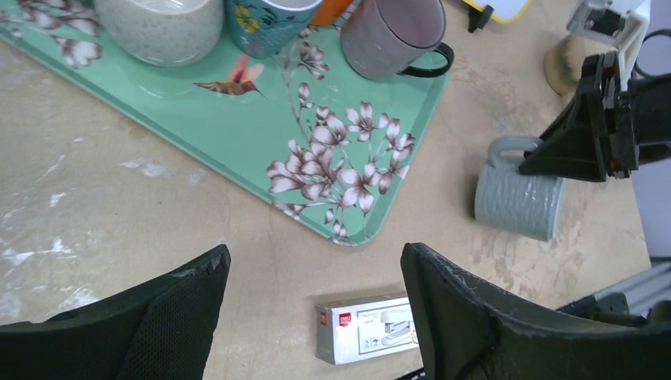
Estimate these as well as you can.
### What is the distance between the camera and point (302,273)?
13.8 inches.

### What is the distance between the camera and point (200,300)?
4.6 inches.

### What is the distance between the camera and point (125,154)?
11.6 inches.

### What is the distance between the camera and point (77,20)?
11.4 inches.

